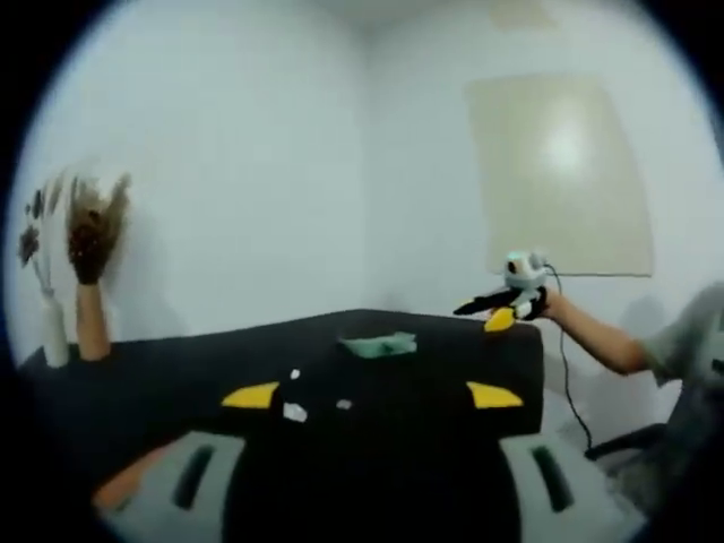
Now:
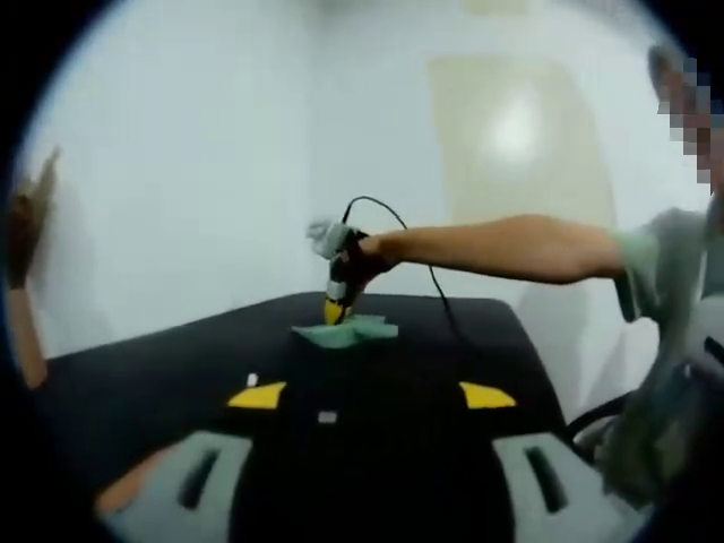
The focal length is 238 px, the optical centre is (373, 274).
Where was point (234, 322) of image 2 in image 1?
[290, 330]
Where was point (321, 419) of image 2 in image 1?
[340, 404]
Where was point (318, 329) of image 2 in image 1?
[358, 341]
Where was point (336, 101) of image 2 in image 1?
[387, 130]
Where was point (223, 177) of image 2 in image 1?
[285, 204]
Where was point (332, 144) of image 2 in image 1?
[385, 172]
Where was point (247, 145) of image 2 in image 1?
[306, 175]
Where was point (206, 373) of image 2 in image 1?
[260, 365]
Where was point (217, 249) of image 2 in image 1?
[280, 267]
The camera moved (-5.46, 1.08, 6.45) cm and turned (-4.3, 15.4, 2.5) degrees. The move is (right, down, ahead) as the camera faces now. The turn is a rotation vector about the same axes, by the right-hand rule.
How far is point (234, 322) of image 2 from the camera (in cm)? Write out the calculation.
In image 1: (290, 330)
Lens distortion: too large to triangulate
Estimated depth ~ 45.9 cm
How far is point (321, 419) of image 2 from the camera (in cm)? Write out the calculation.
In image 1: (340, 404)
Lens distortion: too large to triangulate
Estimated depth ~ 18.1 cm
